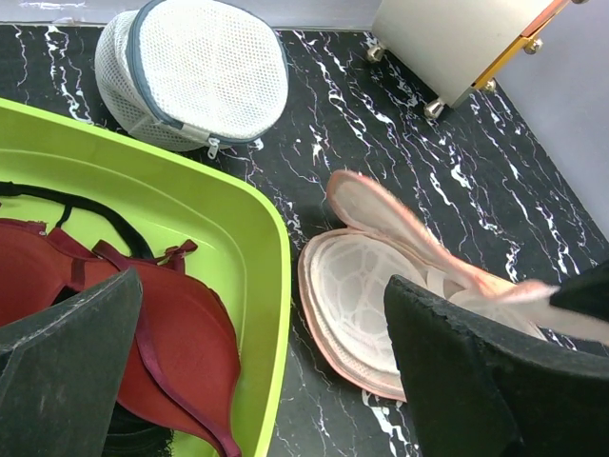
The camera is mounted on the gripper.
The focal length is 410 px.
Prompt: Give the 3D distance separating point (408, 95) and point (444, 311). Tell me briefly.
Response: Roughly 60.8 cm in a straight line.

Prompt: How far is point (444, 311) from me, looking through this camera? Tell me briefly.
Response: Roughly 10.7 cm.

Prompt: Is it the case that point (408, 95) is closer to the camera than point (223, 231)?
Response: No

